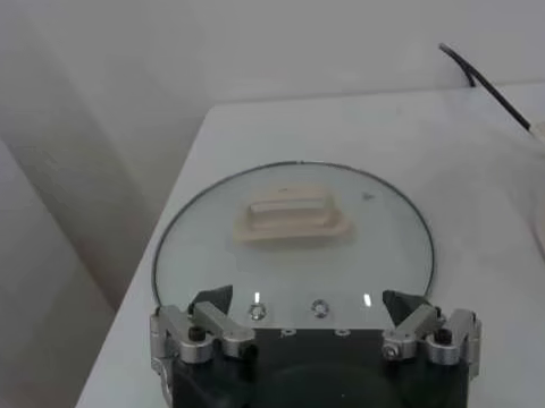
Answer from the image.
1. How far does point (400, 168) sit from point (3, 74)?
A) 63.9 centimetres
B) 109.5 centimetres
A
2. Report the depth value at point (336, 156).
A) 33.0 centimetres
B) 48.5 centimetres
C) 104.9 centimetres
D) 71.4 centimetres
B
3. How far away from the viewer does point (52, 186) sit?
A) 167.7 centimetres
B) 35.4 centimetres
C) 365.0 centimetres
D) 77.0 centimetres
D
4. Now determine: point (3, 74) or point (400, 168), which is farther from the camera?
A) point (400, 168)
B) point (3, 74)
B
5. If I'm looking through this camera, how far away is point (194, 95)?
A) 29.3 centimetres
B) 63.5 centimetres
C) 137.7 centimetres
B
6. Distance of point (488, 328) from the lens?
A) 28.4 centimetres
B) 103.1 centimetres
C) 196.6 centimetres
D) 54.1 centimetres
A
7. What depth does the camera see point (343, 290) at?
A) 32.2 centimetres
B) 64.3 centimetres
A
